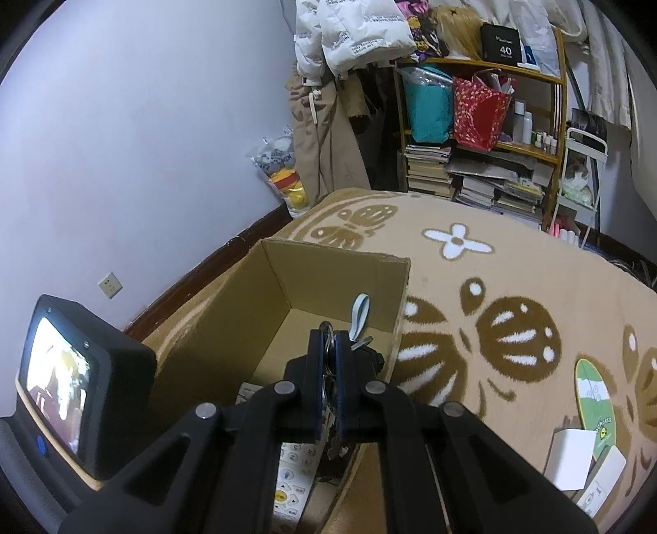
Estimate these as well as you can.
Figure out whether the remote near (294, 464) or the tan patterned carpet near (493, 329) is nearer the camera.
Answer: remote
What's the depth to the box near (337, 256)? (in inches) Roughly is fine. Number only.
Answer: 8
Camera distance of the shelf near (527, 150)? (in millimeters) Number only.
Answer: 647
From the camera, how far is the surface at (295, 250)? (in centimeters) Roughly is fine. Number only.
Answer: 23
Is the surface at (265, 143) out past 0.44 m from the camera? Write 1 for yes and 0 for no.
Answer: 1
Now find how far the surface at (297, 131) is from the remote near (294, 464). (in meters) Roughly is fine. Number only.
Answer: 1.12
